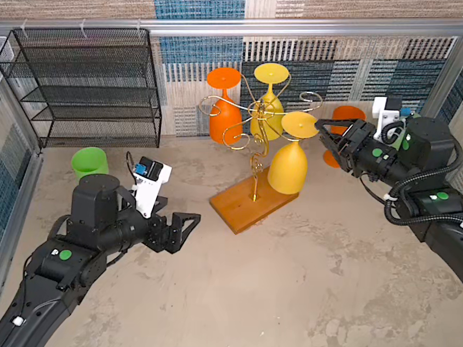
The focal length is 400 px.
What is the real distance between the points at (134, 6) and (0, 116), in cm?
47.8
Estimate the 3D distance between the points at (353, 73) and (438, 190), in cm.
61.8
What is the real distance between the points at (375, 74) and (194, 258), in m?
0.716
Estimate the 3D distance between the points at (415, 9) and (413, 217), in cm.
64.6
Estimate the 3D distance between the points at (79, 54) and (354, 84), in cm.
77.2
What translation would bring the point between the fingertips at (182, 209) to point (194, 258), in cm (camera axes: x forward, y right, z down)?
24.2, 1.3, 14.0
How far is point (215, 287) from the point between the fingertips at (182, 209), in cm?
28.9
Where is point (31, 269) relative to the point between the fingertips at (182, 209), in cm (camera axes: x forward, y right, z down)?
-23.1, -17.4, 5.7
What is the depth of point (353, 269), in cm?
96.6
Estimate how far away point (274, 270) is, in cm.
96.1
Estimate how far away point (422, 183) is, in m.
0.610
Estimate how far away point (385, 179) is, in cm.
66.4
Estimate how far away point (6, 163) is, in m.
1.101
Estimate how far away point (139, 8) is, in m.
0.952
